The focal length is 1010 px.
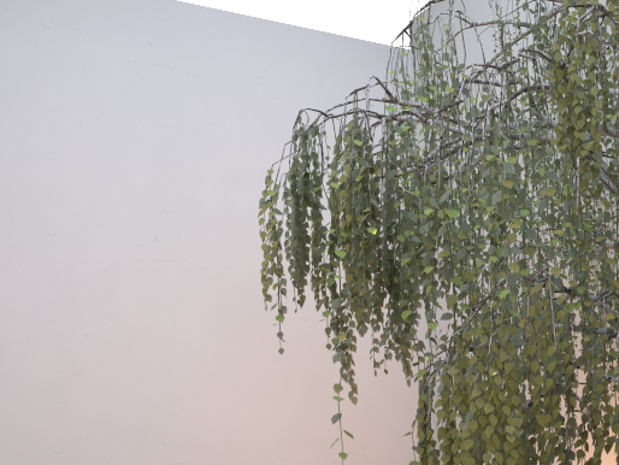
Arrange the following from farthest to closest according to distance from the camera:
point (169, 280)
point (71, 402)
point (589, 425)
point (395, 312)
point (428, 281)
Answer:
point (169, 280) > point (71, 402) > point (395, 312) > point (428, 281) > point (589, 425)

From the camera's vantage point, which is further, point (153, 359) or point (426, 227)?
point (153, 359)

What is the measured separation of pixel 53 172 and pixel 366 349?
5.12 ft

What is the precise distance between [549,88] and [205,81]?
2893 millimetres

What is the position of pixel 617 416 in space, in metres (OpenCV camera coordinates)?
(0.60, 0.36, 1.95)

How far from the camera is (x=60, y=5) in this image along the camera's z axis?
4809 mm

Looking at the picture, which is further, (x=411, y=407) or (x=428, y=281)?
(x=411, y=407)

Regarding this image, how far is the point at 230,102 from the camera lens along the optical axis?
5036 mm

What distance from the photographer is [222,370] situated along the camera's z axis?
4719mm

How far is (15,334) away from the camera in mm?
4410

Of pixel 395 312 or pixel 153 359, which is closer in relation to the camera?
pixel 395 312

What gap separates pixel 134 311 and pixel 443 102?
6.36ft

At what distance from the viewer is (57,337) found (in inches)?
176

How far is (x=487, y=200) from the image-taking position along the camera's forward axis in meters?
2.07

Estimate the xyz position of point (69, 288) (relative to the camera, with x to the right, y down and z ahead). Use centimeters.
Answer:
(-94, 24, 454)

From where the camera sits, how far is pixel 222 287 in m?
4.81

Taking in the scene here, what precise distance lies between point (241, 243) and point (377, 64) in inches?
48.9

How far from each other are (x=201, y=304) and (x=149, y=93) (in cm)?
95

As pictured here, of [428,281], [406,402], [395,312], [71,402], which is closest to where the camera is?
[428,281]

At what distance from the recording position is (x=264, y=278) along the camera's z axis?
9.38 ft

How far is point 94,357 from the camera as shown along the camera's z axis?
451 cm

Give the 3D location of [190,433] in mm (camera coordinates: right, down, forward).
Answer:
(-490, 865, 4597)

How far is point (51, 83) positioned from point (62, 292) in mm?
870
